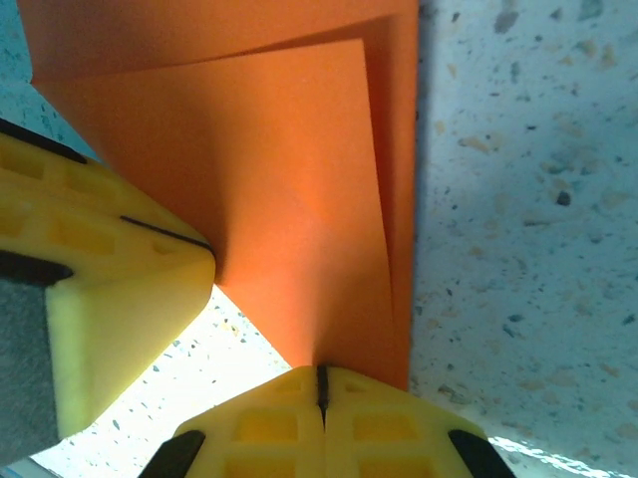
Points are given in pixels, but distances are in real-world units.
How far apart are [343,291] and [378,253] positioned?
12 mm

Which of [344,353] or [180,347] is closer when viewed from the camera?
[344,353]

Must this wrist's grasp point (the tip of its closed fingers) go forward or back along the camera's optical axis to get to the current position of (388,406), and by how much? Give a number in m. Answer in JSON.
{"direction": "back", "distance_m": 0.022}

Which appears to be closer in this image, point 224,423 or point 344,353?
point 224,423

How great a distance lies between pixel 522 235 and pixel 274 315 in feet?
0.179

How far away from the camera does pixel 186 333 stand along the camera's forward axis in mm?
111

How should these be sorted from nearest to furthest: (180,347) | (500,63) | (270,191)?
(500,63) → (270,191) → (180,347)

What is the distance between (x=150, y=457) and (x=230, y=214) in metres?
0.120

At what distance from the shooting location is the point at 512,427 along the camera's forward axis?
0.076 metres

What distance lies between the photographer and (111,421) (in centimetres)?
15.4

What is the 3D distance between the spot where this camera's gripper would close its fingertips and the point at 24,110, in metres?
0.112

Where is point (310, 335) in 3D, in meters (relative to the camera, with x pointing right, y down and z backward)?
(-0.002, 0.021, -0.088)

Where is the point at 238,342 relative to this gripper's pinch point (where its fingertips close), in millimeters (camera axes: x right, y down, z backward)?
(-23, -8, -10)

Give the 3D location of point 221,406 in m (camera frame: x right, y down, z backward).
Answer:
(-0.018, 0.030, -0.071)

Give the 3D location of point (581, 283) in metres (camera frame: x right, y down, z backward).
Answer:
(0.042, 0.006, -0.062)

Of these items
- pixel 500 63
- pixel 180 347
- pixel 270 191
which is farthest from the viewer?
pixel 180 347

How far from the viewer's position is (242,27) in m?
0.068

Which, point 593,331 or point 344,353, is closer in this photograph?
point 593,331

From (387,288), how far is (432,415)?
2.3 centimetres

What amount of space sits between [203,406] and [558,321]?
0.334ft

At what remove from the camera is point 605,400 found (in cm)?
6.7

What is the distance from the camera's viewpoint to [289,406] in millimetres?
71

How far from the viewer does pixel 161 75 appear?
0.079 metres

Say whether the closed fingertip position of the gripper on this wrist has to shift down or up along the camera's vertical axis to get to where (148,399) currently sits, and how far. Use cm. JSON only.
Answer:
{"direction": "down", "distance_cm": 2.0}

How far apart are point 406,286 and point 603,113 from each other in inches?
1.60

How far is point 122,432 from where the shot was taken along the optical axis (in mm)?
153

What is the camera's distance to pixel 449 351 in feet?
0.251
